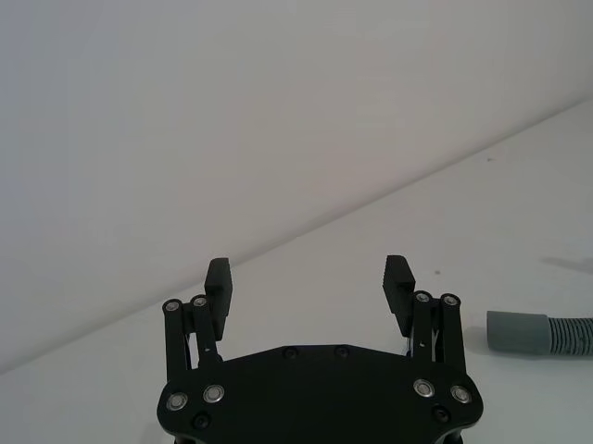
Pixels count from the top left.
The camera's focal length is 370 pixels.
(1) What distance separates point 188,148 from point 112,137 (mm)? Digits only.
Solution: 61
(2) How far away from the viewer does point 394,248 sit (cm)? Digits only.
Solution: 35.7
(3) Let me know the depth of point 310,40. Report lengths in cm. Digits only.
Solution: 34.1
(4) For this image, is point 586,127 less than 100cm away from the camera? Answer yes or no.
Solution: Yes
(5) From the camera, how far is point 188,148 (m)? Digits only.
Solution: 0.321
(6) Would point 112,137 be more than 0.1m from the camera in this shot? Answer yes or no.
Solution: Yes
